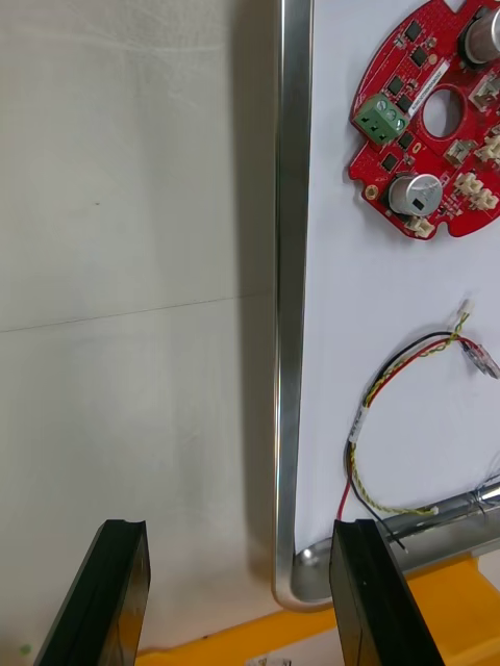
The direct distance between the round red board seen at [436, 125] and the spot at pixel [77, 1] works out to 14.4 centimeters.
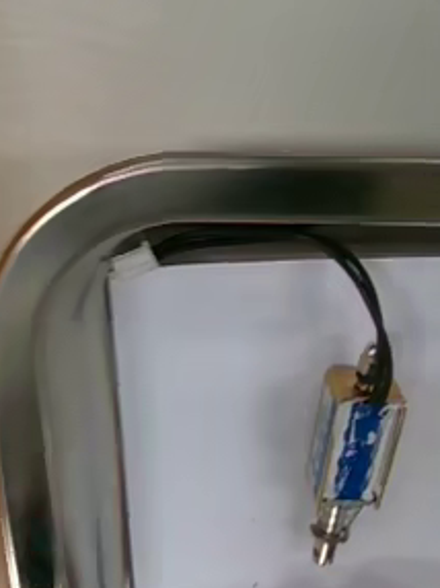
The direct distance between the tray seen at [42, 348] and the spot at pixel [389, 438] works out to 7.8 centimeters.
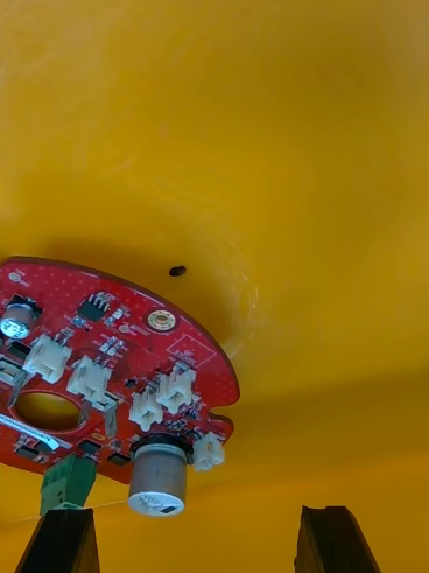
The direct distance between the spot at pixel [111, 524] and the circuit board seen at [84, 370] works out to 8.8 centimeters.
